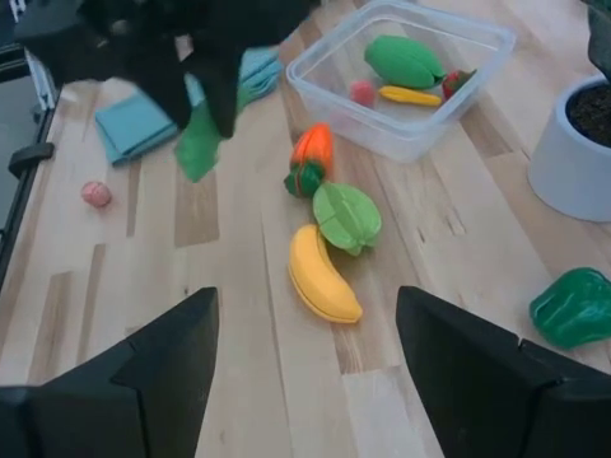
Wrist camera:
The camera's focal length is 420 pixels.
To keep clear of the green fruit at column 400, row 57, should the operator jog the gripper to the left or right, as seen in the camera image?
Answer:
Left
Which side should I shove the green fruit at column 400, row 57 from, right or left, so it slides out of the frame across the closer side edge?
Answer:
Left
